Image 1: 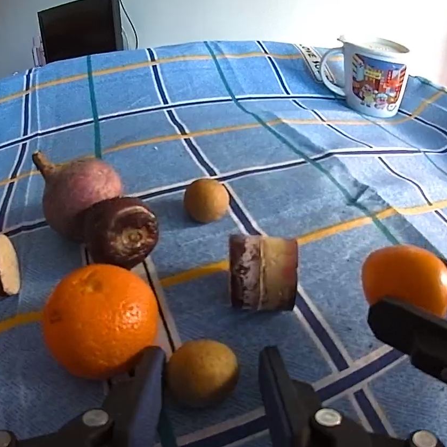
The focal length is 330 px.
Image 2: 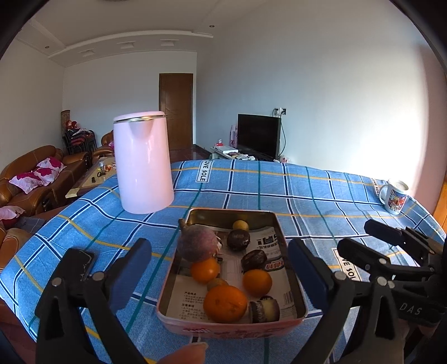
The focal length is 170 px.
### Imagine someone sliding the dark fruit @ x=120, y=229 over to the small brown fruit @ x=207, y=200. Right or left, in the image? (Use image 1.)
right

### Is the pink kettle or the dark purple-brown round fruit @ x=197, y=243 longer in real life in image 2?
pink kettle

